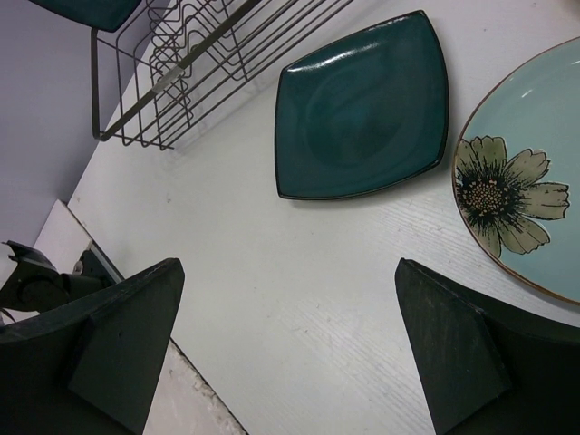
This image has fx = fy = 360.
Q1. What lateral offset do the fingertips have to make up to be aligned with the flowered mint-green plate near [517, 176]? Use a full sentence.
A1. The sideways correction needed to align the end effector with the flowered mint-green plate is 17.9 centimeters to the right.

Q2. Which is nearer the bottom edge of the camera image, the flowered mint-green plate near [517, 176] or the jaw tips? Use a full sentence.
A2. The jaw tips are nearer the bottom of the camera image than the flowered mint-green plate near [517, 176].

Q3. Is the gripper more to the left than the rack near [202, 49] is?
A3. No

